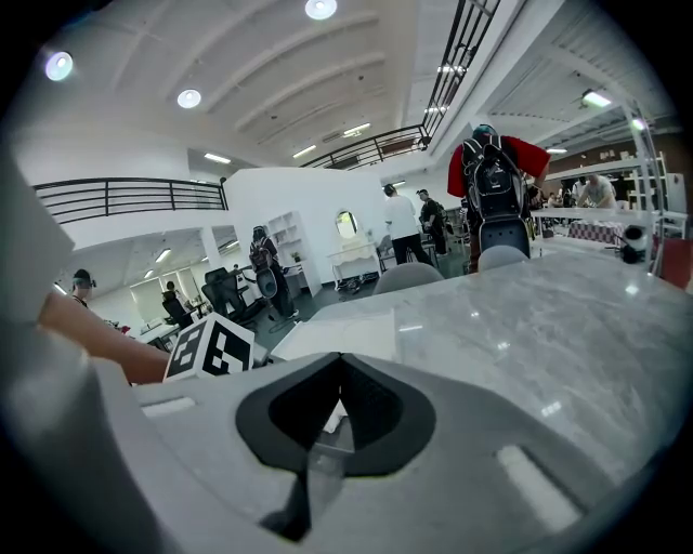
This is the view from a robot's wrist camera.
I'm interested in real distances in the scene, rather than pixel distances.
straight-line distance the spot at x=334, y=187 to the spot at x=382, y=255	5.8 feet
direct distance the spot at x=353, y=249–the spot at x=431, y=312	9.2 feet
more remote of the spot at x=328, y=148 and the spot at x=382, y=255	The spot at x=328, y=148
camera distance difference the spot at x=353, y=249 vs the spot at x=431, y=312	9.0 feet
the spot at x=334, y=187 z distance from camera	10.5 feet
